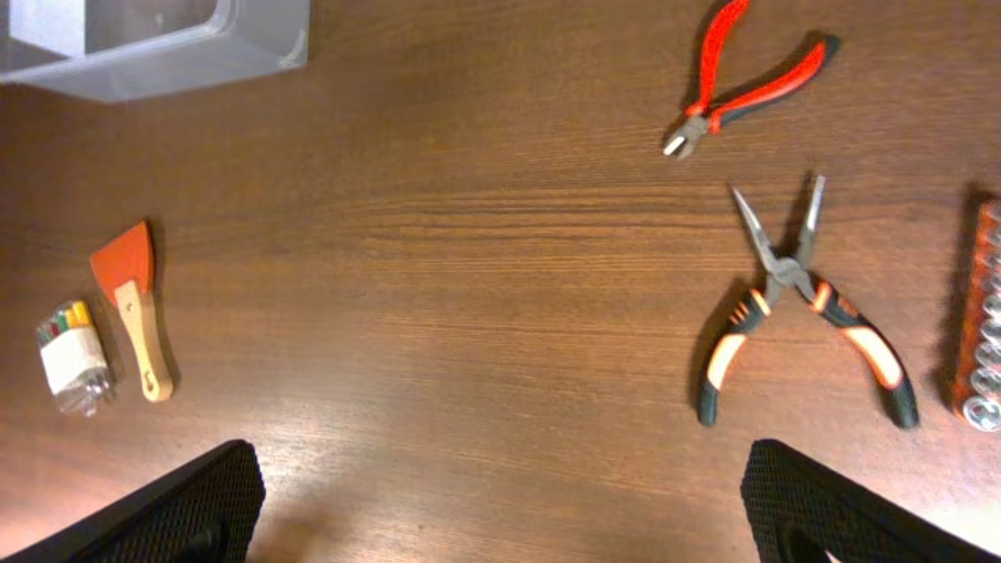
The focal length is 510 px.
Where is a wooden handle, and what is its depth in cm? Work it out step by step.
Position in the image: (136, 310)
Edge pixels: (130, 282), (160, 401)
Size in pixels = √((160 − 130)² + (401 − 282)²) = 123 px
True size ≈ 13.0 cm
Distance from the camera = focal length × true size ÷ size in pixels = 510 × 13.0 ÷ 123 = 53.9 cm
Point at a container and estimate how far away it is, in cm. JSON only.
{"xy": [127, 64], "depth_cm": 42.7}
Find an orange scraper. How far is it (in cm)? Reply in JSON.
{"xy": [122, 260], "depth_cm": 54.0}
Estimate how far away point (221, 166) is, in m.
0.503
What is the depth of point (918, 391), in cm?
28.9
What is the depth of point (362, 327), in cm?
43.8
